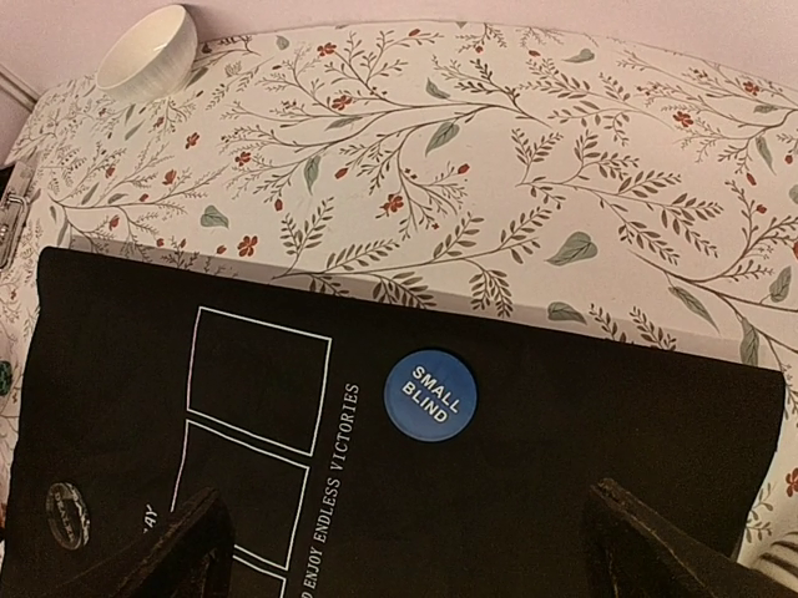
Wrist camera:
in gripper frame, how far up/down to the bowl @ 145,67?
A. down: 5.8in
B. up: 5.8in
B. up: 5.8in

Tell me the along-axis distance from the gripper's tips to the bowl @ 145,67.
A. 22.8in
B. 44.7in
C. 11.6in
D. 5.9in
C. 11.6in

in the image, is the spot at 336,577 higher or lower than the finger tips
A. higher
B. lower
B. lower

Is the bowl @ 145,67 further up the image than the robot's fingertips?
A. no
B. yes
B. yes

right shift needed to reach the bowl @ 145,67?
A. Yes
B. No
B. No

